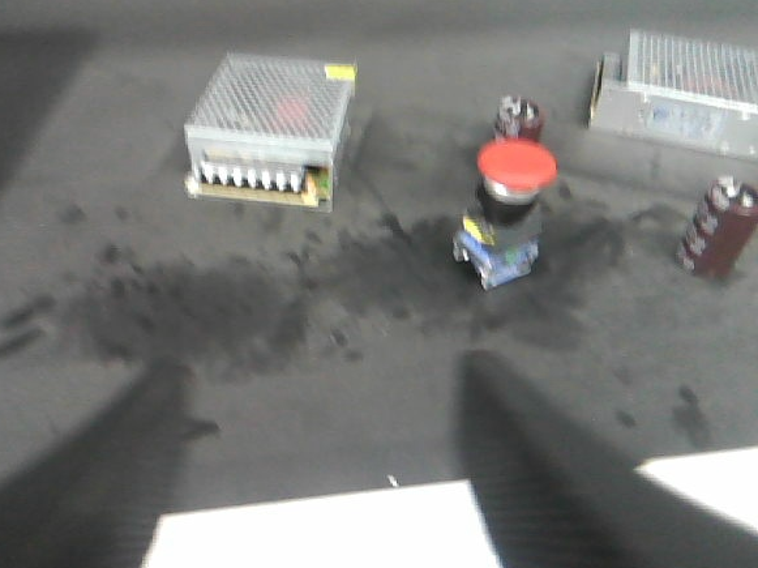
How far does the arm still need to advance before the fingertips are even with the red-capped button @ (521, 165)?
The red-capped button @ (521, 165): 215 mm.
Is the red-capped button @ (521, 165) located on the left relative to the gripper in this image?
no
